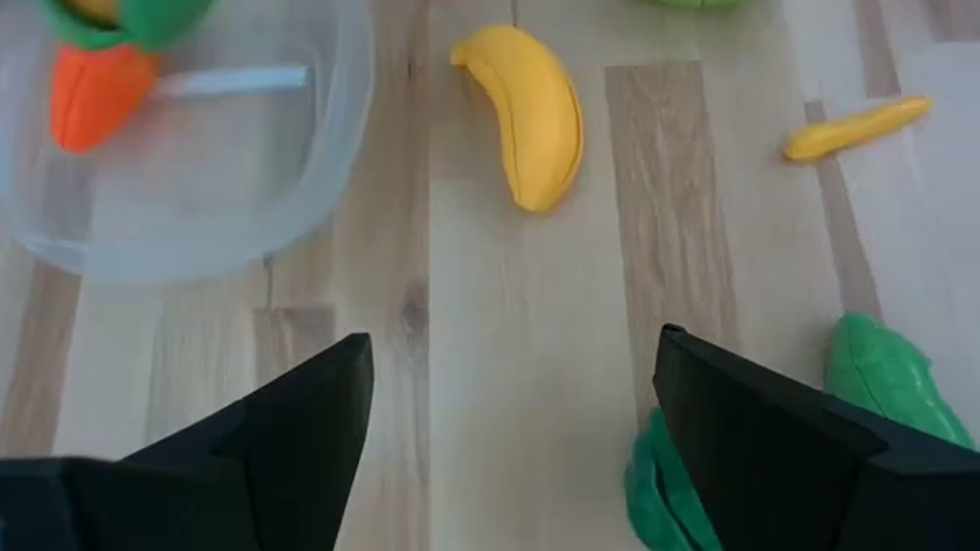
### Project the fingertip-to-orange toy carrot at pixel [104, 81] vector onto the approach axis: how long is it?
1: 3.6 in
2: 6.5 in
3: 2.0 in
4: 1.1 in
2

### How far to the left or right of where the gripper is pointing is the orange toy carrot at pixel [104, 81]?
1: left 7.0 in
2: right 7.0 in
1

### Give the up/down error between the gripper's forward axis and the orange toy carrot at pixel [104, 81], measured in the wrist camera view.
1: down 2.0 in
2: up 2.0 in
2

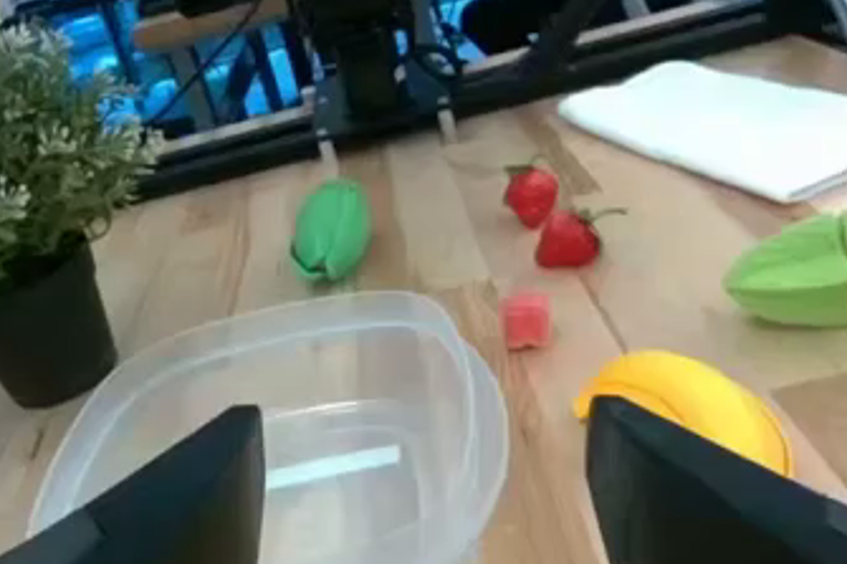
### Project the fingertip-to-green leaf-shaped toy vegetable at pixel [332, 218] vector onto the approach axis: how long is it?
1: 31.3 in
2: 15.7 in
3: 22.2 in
2

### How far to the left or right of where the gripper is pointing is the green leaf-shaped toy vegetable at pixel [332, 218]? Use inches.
left 0.7 in

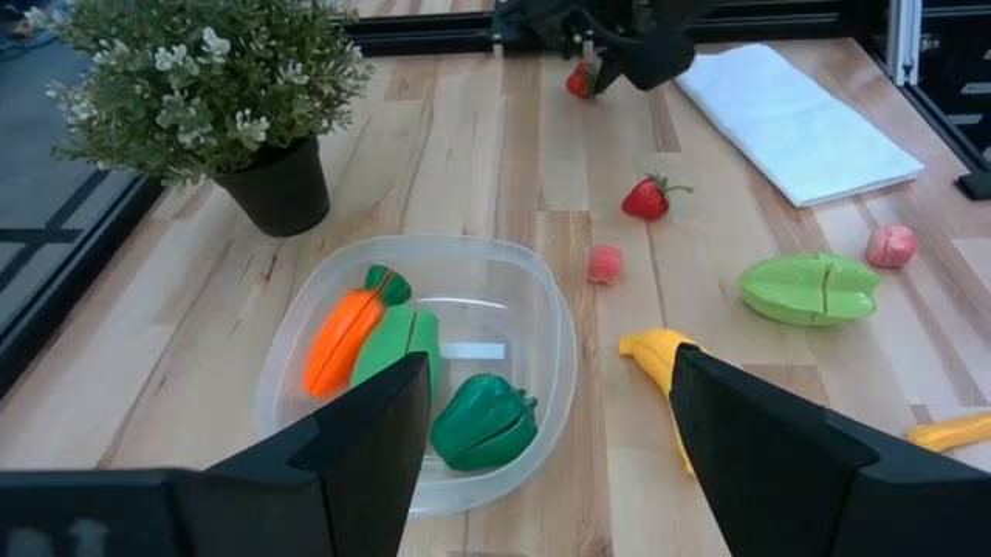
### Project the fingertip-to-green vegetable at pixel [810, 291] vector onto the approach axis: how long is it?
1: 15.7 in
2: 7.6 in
2

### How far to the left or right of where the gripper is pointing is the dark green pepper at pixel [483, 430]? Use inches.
left 0.7 in

